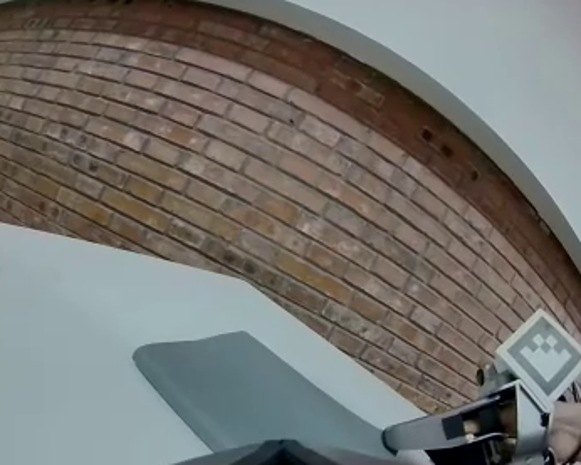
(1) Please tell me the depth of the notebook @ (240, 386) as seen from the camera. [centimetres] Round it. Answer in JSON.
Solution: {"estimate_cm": 19}
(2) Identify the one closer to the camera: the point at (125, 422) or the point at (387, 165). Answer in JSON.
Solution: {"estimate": "point at (125, 422)"}
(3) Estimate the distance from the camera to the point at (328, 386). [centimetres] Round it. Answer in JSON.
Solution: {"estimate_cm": 29}
